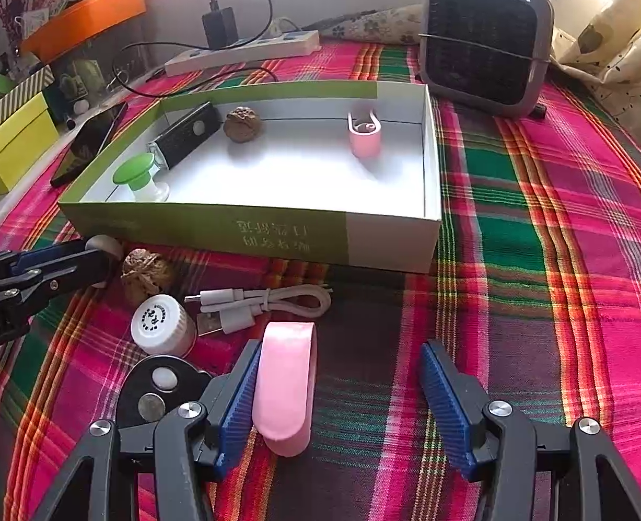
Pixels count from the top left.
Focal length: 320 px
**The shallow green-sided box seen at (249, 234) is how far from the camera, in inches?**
6

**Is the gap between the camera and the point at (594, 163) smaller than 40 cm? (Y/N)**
Y

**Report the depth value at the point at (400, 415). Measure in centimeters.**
11

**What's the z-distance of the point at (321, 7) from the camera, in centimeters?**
42

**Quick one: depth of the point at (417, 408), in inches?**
4

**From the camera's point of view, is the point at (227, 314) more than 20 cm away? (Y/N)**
N

